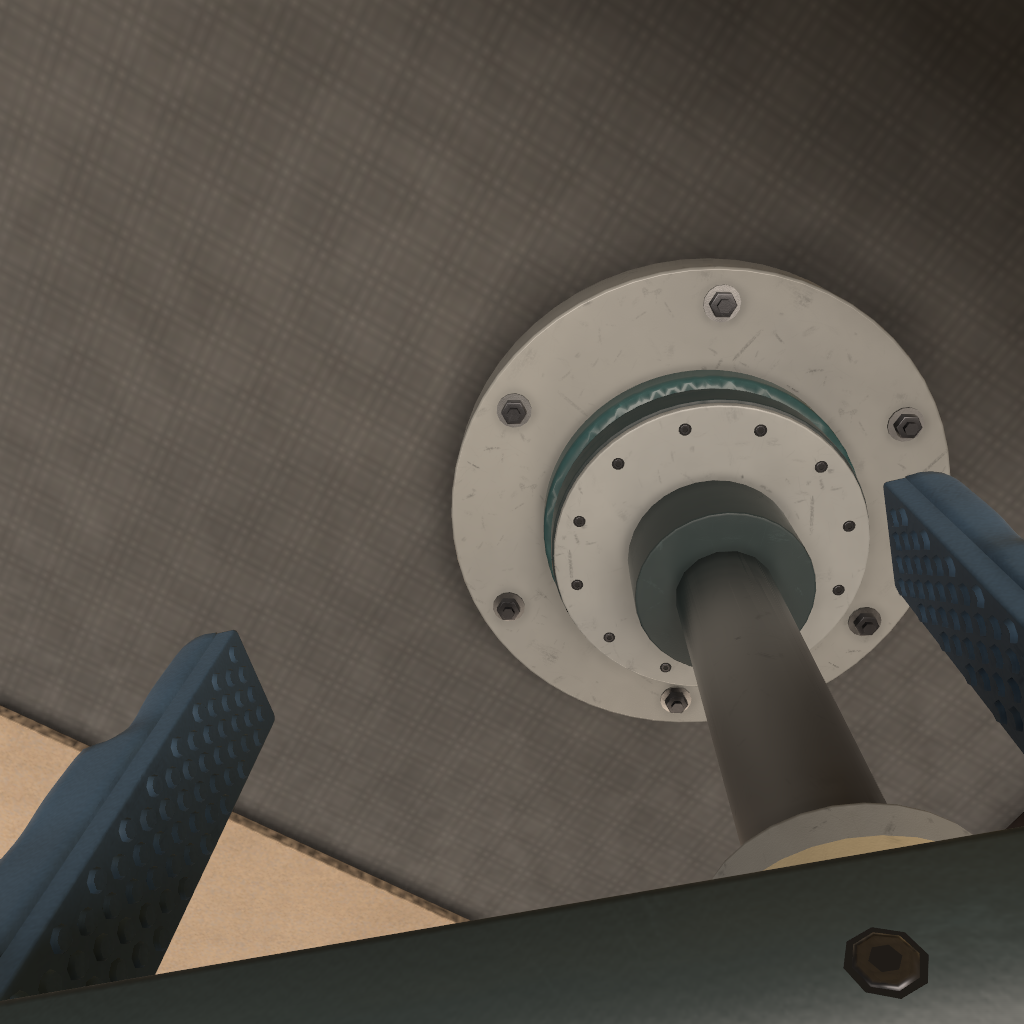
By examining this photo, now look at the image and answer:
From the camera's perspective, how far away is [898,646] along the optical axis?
30.26 inches

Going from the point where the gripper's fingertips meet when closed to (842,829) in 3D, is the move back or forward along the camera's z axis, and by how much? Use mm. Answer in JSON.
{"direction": "forward", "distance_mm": 146}

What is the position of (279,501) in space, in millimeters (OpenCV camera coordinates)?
(-195, -9, 738)

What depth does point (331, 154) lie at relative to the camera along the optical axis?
0.63 meters

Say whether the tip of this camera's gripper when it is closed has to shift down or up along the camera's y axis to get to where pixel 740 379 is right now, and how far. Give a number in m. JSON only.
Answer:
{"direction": "up", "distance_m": 0.109}

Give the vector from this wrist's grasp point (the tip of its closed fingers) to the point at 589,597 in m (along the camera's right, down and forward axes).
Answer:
(0.048, 0.045, 0.486)

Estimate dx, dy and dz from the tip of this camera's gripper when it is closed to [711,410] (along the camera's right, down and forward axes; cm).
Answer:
(12.4, -8.3, 42.8)

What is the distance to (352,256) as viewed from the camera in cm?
65.8

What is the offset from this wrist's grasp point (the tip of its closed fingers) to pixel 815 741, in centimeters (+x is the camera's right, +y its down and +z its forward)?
(12.3, 8.3, 22.9)

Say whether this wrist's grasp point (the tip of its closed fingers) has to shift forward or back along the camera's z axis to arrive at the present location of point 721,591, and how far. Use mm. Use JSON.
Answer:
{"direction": "forward", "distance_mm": 361}

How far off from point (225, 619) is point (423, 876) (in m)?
0.34

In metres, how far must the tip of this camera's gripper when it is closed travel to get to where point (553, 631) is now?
0.58

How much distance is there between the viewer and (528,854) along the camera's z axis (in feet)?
2.88

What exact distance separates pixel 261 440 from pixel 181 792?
619 mm

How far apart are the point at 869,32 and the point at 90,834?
0.67 metres

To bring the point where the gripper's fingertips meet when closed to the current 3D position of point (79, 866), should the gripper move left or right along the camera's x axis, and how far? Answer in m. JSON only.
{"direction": "left", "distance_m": 0.059}

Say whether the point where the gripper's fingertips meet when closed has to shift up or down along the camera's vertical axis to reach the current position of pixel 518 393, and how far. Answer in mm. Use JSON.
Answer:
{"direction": "up", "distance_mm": 103}

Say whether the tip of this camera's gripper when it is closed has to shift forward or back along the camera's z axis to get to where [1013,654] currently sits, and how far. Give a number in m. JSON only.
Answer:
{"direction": "back", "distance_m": 0.049}

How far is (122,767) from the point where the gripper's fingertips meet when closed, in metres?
0.07

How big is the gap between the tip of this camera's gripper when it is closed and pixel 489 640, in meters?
0.64
